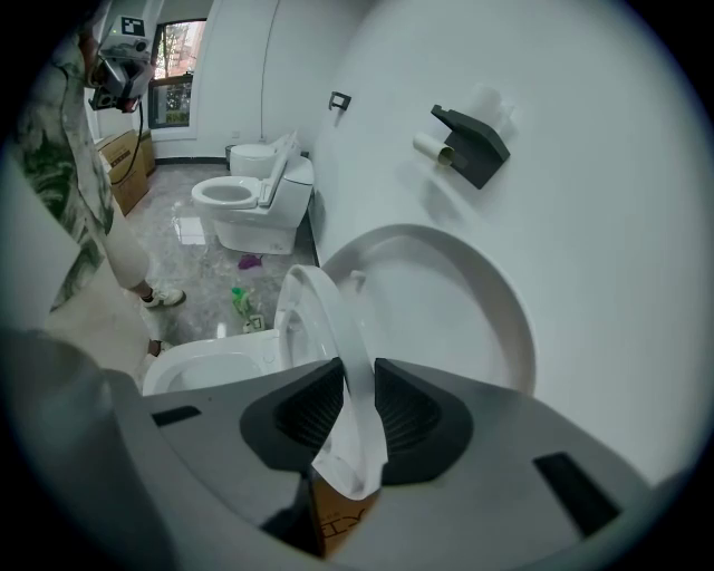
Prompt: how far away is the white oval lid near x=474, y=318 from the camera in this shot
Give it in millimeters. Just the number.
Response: 159

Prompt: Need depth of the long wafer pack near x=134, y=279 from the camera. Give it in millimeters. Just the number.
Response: long wafer pack not found

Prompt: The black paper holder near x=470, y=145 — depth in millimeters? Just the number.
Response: 282

